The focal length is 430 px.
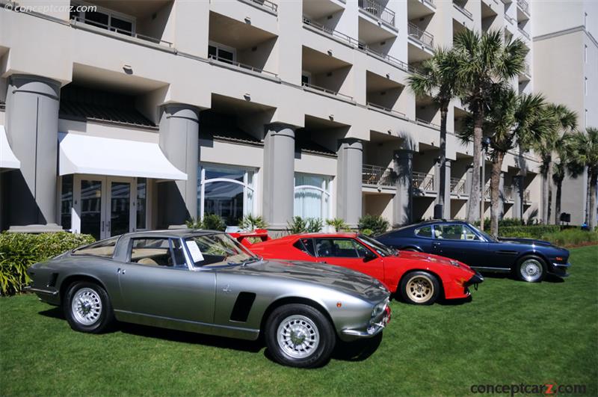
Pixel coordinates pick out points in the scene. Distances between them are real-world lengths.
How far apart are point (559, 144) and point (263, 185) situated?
26.3 metres

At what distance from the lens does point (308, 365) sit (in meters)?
4.84

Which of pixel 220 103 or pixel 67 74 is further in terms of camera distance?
pixel 220 103

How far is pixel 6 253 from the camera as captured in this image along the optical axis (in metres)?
8.30

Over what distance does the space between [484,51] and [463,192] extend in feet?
53.7

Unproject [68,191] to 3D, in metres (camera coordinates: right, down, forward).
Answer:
(-6.94, -0.20, 13.05)

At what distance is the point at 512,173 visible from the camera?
40.7 m

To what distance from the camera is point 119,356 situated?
513 centimetres

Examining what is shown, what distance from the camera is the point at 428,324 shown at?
22.3 ft

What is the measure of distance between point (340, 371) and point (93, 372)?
2.67m

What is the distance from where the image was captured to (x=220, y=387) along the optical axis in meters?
4.36

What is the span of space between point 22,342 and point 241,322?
2.92 metres

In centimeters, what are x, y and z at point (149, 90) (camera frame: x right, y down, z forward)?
(-515, -370, 1491)

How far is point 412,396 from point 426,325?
260 cm

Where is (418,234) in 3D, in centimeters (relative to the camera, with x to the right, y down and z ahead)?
(313, 94, 1138)

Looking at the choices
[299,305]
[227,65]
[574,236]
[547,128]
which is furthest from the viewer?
[574,236]

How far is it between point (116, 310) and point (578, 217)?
47063mm

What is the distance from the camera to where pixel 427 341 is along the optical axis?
5.96m

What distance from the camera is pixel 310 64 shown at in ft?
69.3

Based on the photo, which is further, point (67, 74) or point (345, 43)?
point (345, 43)

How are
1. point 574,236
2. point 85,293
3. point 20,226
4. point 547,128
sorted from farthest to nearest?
point 574,236, point 547,128, point 20,226, point 85,293

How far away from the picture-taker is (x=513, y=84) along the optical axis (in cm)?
3825

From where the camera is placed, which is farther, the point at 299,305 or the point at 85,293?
the point at 85,293
